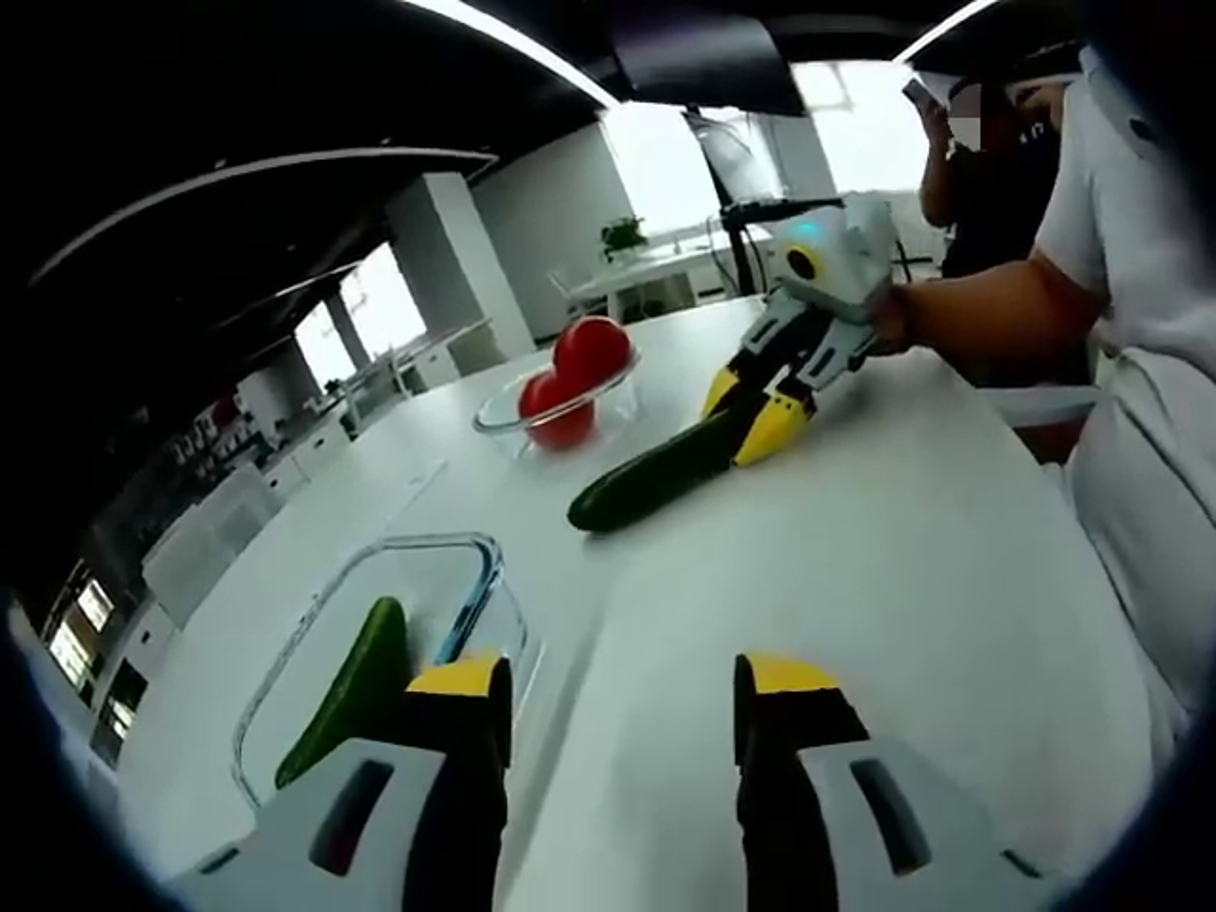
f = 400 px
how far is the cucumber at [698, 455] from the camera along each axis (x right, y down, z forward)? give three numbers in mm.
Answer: [49, -4, 252]
